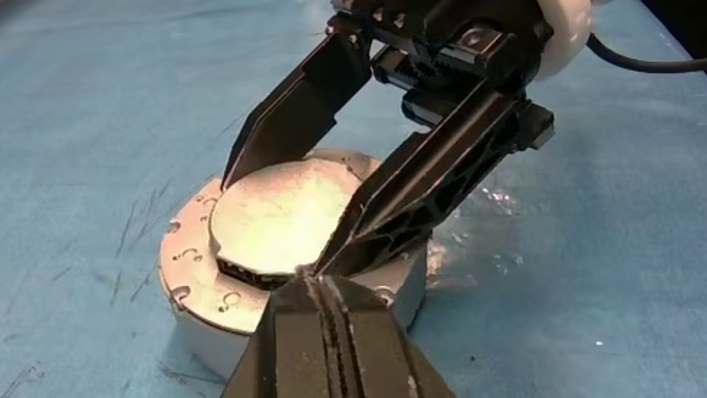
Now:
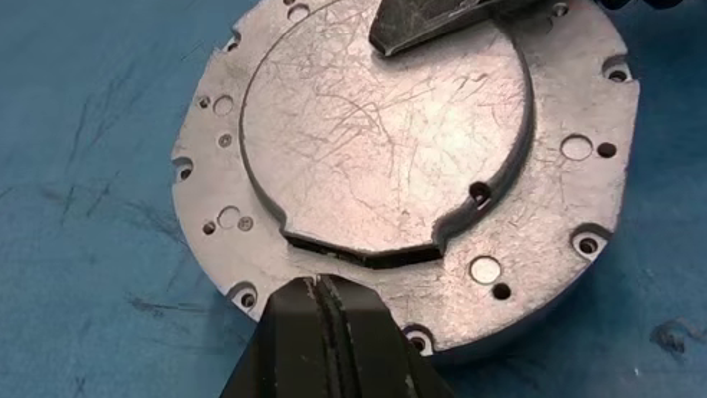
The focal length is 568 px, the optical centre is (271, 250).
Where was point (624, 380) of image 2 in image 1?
out of view
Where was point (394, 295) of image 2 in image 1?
hidden
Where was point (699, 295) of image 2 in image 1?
out of view
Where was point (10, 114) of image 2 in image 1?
[71, 207]
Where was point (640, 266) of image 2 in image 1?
[526, 380]
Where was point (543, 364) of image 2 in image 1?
out of view
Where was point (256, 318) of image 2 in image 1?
hidden
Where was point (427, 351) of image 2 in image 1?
out of view
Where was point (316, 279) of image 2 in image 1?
on the gripper
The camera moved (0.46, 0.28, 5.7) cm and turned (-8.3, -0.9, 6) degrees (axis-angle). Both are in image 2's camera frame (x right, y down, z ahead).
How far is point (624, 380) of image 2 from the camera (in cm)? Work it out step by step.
In image 1: out of view, so can't triangulate
Estimated depth ~ 10.9 cm
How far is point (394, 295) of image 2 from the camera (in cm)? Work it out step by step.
In image 1: hidden, so can't triangulate
Estimated depth ~ 10.6 cm
